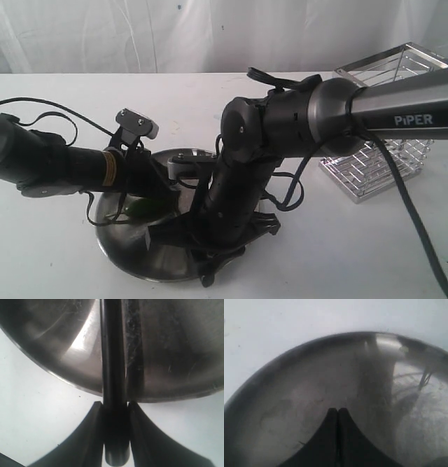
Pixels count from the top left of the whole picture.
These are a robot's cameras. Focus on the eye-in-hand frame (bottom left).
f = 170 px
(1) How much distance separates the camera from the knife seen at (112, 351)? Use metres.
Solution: 0.099
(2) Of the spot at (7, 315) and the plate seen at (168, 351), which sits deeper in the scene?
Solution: spot at (7, 315)
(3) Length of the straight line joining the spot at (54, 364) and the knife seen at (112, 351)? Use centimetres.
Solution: 7.9
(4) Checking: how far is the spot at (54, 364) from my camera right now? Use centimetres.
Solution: 15.7
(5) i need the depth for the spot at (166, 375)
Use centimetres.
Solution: 13.3
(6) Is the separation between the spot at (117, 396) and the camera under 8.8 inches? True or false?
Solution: true
